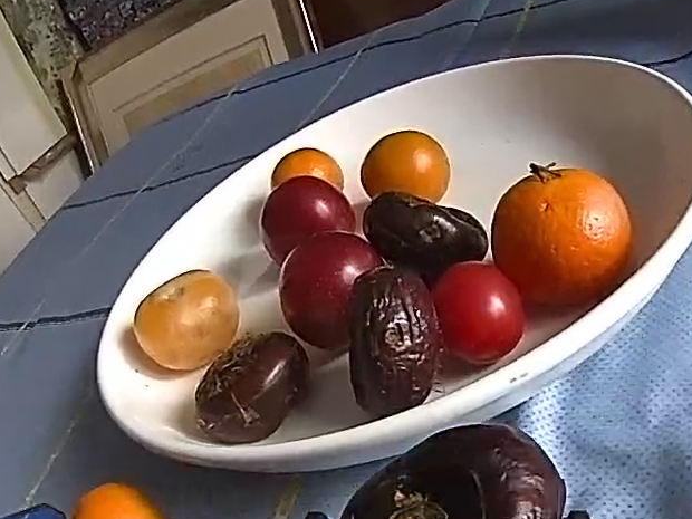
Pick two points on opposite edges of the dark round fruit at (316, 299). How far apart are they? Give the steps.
Actual size ≈ 3.9 cm
Edge pixels: (300, 337), (346, 232)
Size in the image = √((346 − 300)² + (337 − 232)²) = 115 px
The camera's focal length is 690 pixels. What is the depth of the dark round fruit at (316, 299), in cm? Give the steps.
Depth = focal length × actual size / size in the image = 690 × 3.9 / 115 = 23.4 cm
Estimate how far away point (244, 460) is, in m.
0.174
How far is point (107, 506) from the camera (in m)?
0.194
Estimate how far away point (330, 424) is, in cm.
21.7
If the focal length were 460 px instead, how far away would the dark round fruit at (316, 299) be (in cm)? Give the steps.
Depth = focal length × actual size / size in the image = 460 × 3.9 / 115 = 15.6 cm
